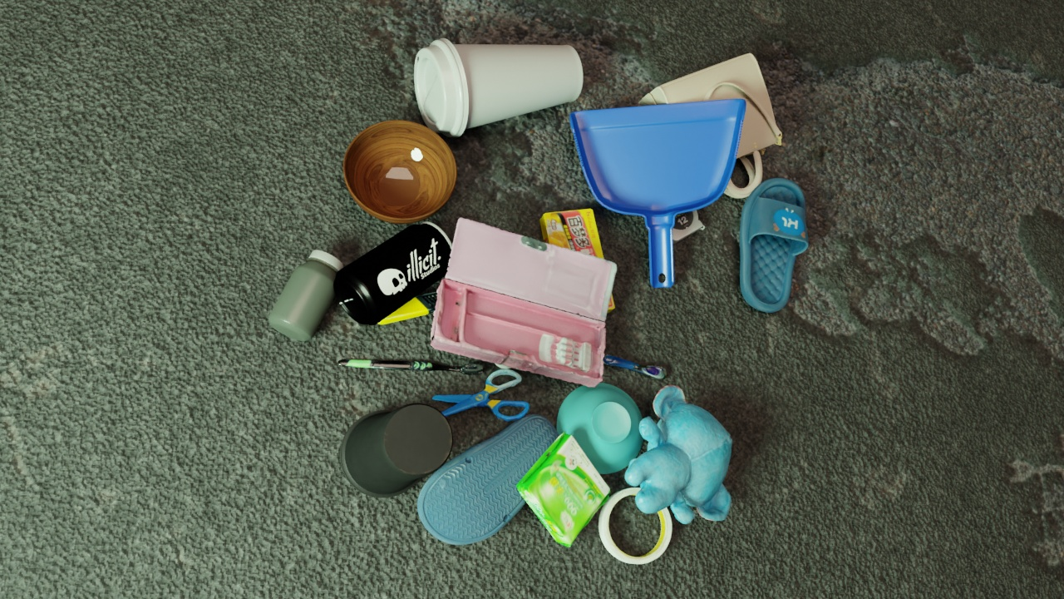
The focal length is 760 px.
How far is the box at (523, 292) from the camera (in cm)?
99.1
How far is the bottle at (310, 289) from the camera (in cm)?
95.9
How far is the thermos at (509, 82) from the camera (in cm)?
108.2
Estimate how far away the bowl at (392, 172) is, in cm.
102.6
